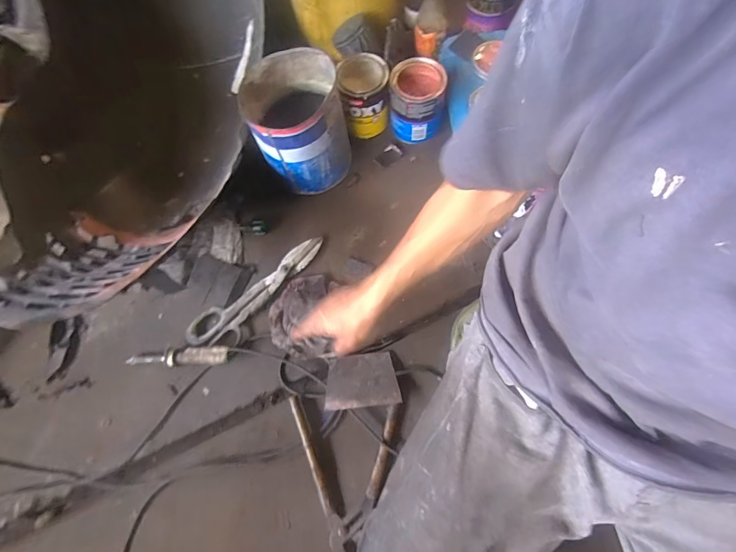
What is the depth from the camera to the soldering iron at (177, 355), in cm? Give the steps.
Opposite edges: (126, 359), (229, 355)
Physical size across the view ≈ 17.6 cm
Size in pixels = √((229 − 126)² + (359 − 355)²) = 103 px
Focal length ≈ 400 px
Distance = focal length × physical size ÷ size in pixels = 400 × 17.6 ÷ 103 = 68.3 cm
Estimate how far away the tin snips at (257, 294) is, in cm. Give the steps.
Opposite edges: (186, 341), (323, 243)
Physical size across the view ≈ 30.1 cm
Size in pixels = √((323 − 186)² + (341 − 243)²) = 168 px
Distance = focal length × physical size ÷ size in pixels = 400 × 30.1 ÷ 168 = 71.7 cm
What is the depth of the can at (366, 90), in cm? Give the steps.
Opposite edges: (363, 52), (363, 139)
Physical size across the view ≈ 17.5 cm
Size in pixels = 139 − 52 = 87 px
Distance = focal length × physical size ÷ size in pixels = 400 × 17.5 ÷ 87 = 80.5 cm
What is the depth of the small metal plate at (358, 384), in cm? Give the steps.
Opposite edges: (325, 393), (401, 393)
Physical size across the view ≈ 12.5 cm
Size in pixels = 401 − 325 = 76 px
Distance = focal length × physical size ÷ size in pixels = 400 × 12.5 ÷ 76 = 65.8 cm
